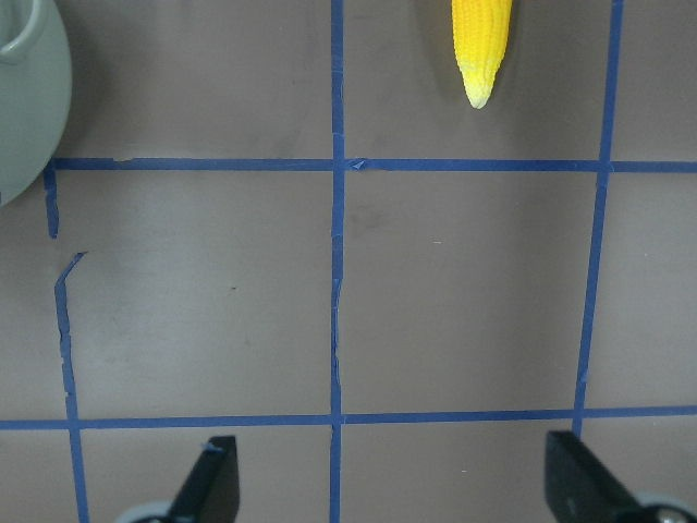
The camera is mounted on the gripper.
depth of the surface at (114,27)
[millimeters] Roughly is fine. Just the number. 405
What's the 3D distance the surface at (596,449) to the surface at (114,27)? [millimeters] Roughly is fine. Just the number. 584
Depth reading at the surface at (139,121)? [millimeters] Roughly is fine. Just the number. 421
What's the z-distance of the surface at (596,449) from the camera? [millimeters] Roughly is fine. Just the number. 506
What depth would a depth sensor at the camera report for the surface at (423,328)? [millimeters] Roughly is fine. Just the number. 471
Give the depth of the surface at (274,162) relative to the camera. [millimeters] Roughly is fine. Just the number. 434
How far does the camera sit from the surface at (623,112)? [millimeters] Roughly is fine. Just the number. 442
What distance separates the surface at (83,309) from the camera? [millimeters] Roughly is fine. Just the number. 448
